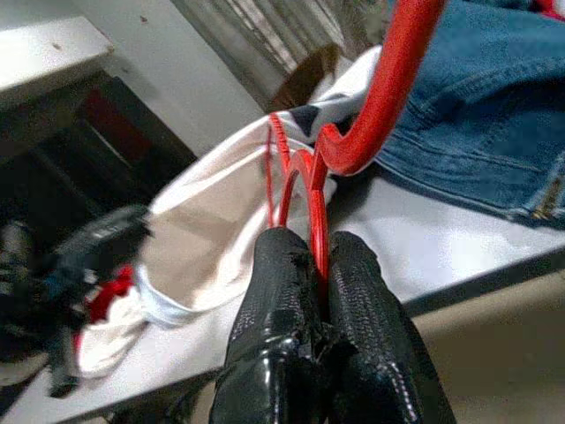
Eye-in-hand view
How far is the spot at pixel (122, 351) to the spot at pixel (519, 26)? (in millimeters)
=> My estimate is 529 mm.
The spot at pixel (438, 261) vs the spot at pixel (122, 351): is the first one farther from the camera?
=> no
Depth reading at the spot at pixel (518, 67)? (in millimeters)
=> Close to 189 mm.
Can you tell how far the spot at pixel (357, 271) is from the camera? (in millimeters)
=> The depth is 72 mm.
